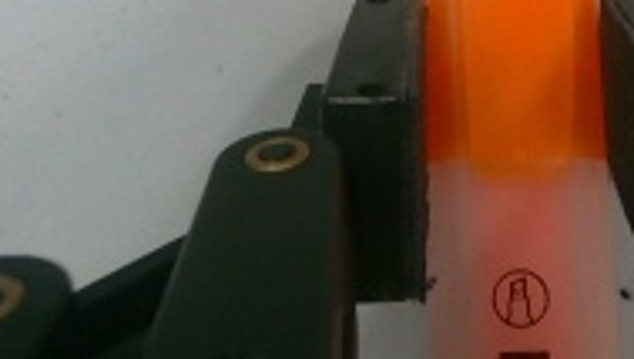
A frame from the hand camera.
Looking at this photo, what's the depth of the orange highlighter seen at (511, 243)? 8.6 cm or so.
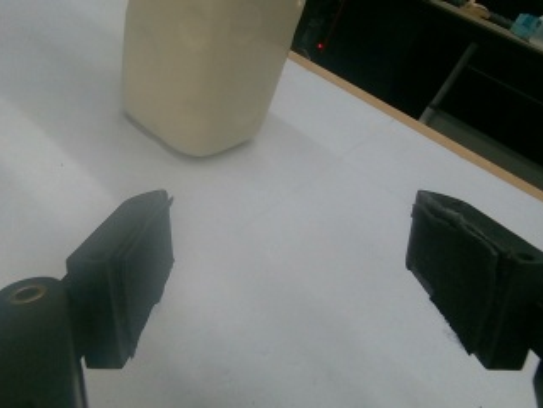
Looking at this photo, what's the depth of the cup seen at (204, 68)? 19.1 cm or so.
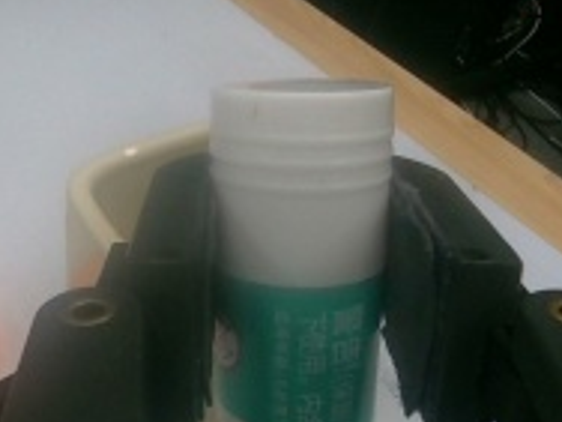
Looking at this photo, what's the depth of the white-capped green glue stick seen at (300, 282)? 9.1 cm or so.
